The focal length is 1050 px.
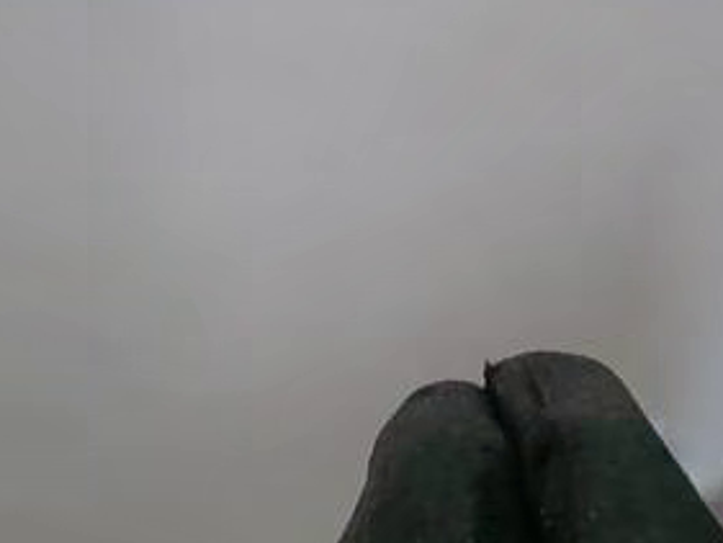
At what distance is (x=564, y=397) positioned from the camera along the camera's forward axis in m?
0.084

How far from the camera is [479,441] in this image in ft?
0.261

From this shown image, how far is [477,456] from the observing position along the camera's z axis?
7.7cm

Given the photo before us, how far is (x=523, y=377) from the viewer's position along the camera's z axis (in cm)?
9.3

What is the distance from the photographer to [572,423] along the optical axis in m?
0.079

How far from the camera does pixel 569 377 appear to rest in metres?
0.091

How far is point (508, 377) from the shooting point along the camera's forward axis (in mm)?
95

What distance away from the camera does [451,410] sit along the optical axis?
0.086 m

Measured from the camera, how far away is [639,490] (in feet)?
0.234
